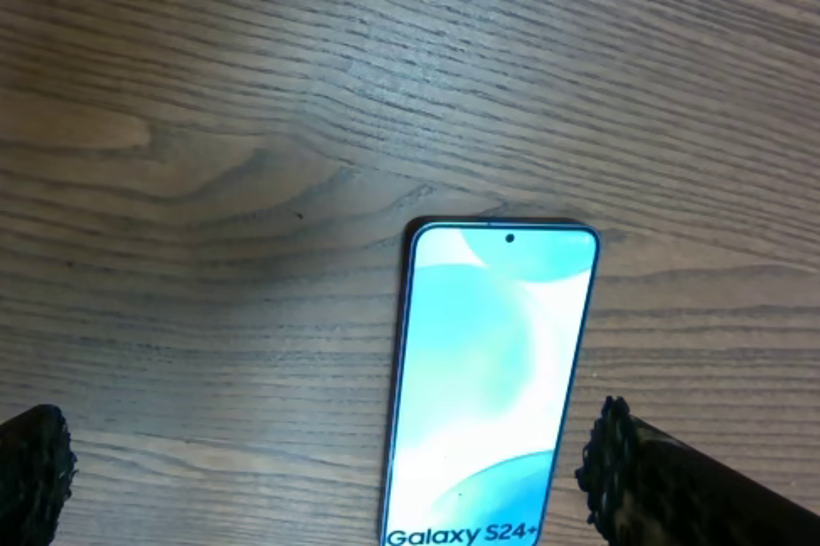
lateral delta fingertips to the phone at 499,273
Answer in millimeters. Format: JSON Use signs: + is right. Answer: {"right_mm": 61}
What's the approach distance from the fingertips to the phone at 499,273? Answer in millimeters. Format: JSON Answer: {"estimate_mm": 110}
